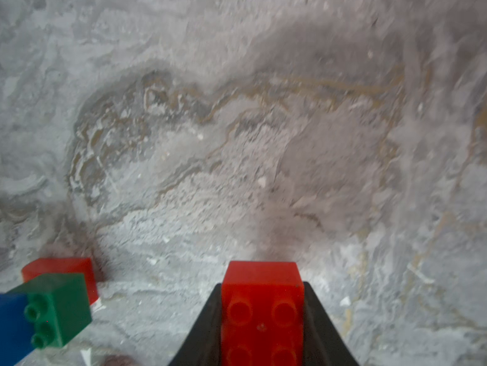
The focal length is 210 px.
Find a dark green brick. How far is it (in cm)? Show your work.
Location: (58, 313)
Edge pixels: (42, 274), (71, 339)
Apparent span = √((71 - 42)² + (339 - 274)²) = 71 px
Actual span ≈ 4.2 cm
Distance from the camera = focal length · actual span / apparent span = 210 · 4.2 / 71 = 12.4 cm
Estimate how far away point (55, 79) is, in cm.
14.2
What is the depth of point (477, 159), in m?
0.111
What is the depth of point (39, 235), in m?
0.161
